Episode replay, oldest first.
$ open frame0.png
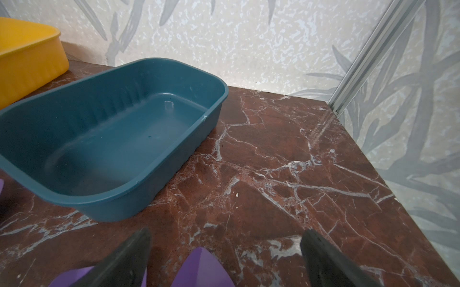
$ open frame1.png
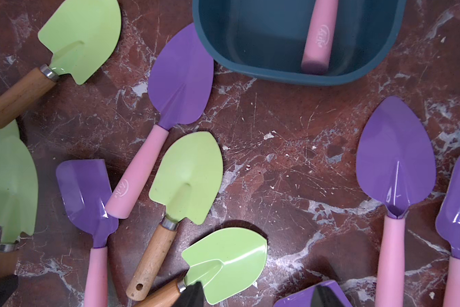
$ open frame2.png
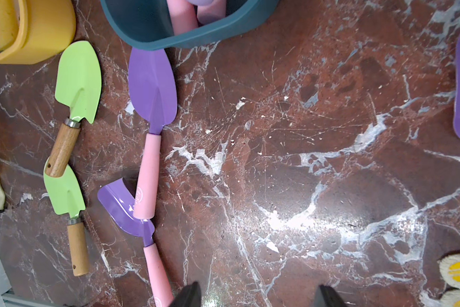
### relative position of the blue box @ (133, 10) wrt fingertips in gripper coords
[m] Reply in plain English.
0.120 meters left, 0.111 meters up and 0.197 meters forward to get there.

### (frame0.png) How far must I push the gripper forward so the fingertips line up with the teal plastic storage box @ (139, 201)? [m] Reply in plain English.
Estimated 0.051 meters.

